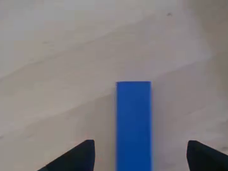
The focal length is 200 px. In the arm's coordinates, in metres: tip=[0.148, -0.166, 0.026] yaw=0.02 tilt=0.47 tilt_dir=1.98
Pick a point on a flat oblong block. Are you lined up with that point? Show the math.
Flat oblong block: pixel (134, 136)
Going straight down, the gripper lands at: (146, 144)
Error right in the picture ≈ -0.007 m
Error up in the picture ≈ 0.004 m
Picture right, in the arm's axes = (cos(yaw), sin(yaw)) = (cos(0.02), sin(0.02)) = (1.000, 0.020)
Picture up, in the arm's axes = (-sin(yaw), cos(yaw)) = (-0.020, 1.000)
Move = error right · picture right + error up · picture up = -0.007 · (1.000, 0.020) + 0.004 · (-0.020, 1.000) = (-0.007, 0.004) m
New position = tip + move = (0.148, -0.166) + (-0.007, 0.004) = (0.141, -0.162) m
Length of the move = √((-0.007)² + 0.004²) = 0.008 m
Lined up (within 0.02 m)? 0.008 < 0.02, so yes
